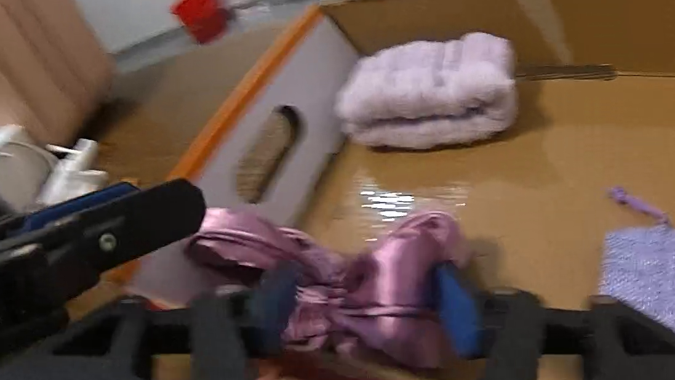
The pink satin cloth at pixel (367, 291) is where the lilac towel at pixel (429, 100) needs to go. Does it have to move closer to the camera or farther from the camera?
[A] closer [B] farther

A

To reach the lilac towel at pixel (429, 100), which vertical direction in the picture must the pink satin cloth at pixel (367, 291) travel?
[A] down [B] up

B

